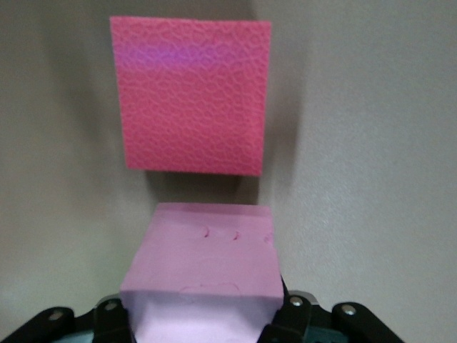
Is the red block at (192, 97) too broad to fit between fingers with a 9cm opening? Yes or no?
No
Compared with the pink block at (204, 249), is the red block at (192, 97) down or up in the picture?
Up
